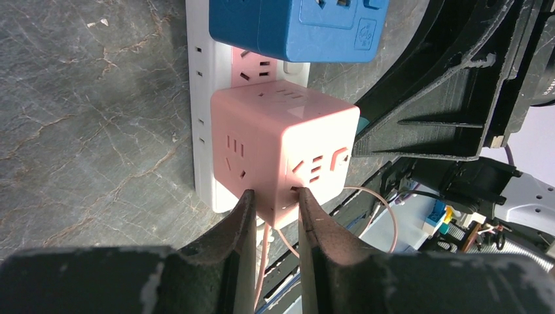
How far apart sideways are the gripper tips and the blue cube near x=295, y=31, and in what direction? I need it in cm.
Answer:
0.7 centimeters right.
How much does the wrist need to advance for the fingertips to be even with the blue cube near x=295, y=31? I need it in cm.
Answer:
Approx. 1.9 centimeters.
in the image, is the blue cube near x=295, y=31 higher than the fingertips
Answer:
Yes.
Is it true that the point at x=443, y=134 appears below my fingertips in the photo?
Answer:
No.
